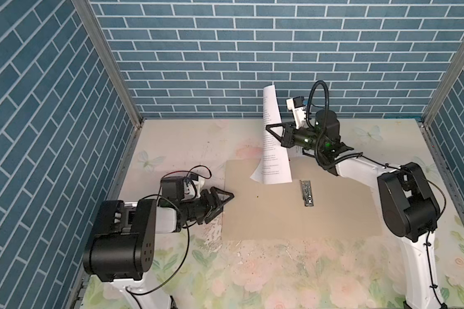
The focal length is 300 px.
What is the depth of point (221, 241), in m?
0.911
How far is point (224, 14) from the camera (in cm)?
94.3
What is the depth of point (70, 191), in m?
0.863
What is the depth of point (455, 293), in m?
0.825
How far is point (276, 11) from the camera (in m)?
0.932
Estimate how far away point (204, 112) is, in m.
1.268
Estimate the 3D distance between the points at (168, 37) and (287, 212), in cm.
68.8
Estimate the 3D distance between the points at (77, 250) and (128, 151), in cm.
41.6
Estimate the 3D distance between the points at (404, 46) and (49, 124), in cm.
108.8
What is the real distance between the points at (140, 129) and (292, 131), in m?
0.708
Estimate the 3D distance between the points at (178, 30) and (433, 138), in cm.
106.0
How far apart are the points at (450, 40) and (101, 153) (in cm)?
122.9
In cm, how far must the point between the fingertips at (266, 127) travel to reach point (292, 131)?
11.2
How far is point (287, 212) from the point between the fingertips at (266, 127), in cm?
27.4
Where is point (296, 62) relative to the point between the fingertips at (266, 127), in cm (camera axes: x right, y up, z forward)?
10.3, 23.6, 13.9
